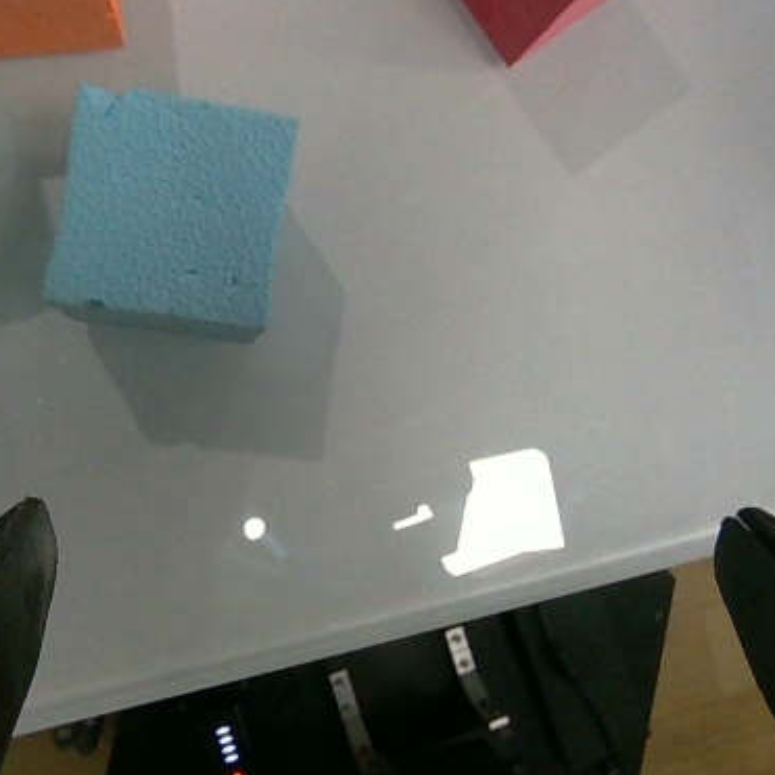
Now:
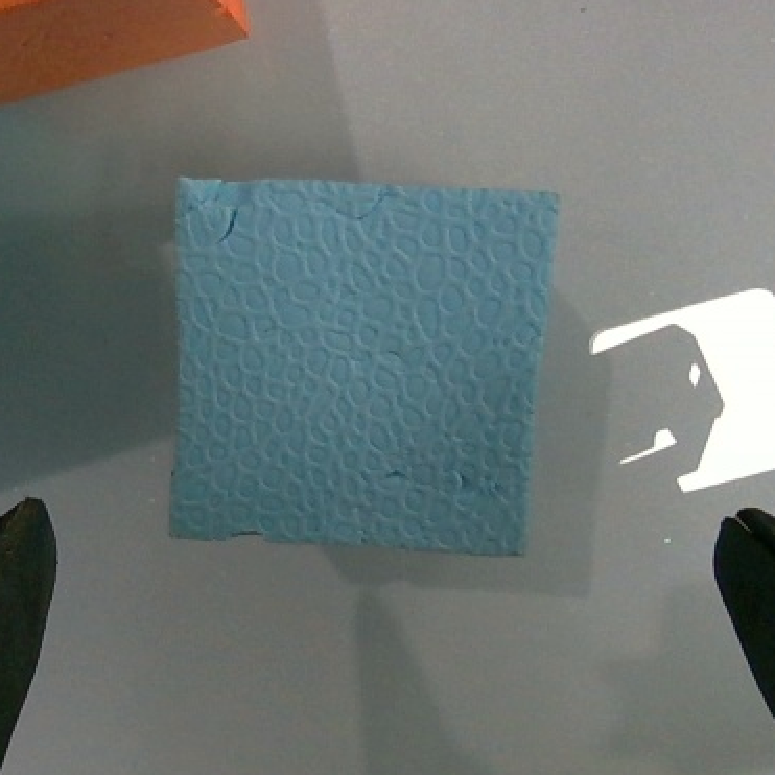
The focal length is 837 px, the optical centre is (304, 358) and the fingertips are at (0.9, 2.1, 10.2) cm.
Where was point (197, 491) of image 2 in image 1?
[65, 271]
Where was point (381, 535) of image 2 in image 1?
[179, 309]
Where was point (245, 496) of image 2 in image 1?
[96, 276]
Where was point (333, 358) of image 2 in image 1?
[160, 196]
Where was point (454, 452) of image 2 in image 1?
[228, 261]
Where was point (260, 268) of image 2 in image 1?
[123, 138]
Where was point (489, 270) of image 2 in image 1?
[257, 156]
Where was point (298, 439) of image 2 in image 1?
[134, 244]
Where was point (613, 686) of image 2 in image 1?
[337, 528]
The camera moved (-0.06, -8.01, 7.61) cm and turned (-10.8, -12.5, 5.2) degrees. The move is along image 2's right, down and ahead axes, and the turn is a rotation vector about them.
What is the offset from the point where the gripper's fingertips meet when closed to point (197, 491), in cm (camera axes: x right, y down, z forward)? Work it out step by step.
Same point in image 1: (65, 271)
Lens distortion: small
With the camera's turn undone = (65, 271) rotated by (10.8, 12.5, -5.2) degrees = (235, 127)
Shift in y = 127 − 491 = -364 px
Pixels from centre = 127 − 358 = -231 px
Depth = (focal length × move down − pixels from centre × move ahead) / shift = (837 × (-8.01) − (-231) × 7.61) / (-364) = (-6704.37 − (-1757.91)) / (-364) = -4946.46 / (-364) = 13.6 cm
Right of the camera = (x − centre x) × depth / focal length = (197 − 304) × 13.6 / 837 = -1.7 cm
Down from the camera = (y − centre y) × depth / focal length = (491 − 358) × 13.6 / 837 = 2.2 cm
Offset = (right, down, depth) − fingertips = (-1.7, 2.2, 13.6) − (0.9, 2.1, 10.2) = (-2.6, 0.1, 3.4) cm
Between the fingers? no
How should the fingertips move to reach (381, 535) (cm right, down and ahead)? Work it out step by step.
Same point in image 1: (179, 309)
Lens distortion: small
With the camera's turn undone = (179, 309) rotated by (10.8, 12.5, -5.2) degrees = (351, 151)
Shift in y = 151 − 535 = -384 px
Pixels from centre = 151 − 358 = -207 px
Depth = (focal length × move down − pixels from centre × move ahead) / shift = (837 × (-8.01) − (-207) × 7.61) / (-384) = (-6704.37 − (-1575.27)) / (-384) = -5129.1 / (-384) = 13.4 cm
Right of the camera = (x − centre x) × depth / focal length = (381 − 304) × 13.4 / 837 = 1.2 cm
Down from the camera = (y − centre y) × depth / focal length = (535 − 358) × 13.4 / 837 = 2.8 cm
Offset = (right, down, depth) − fingertips = (1.2, 2.8, 13.4) − (0.9, 2.1, 10.2) = (0.3, 0.7, 3.2) cm
Between the fingers? no
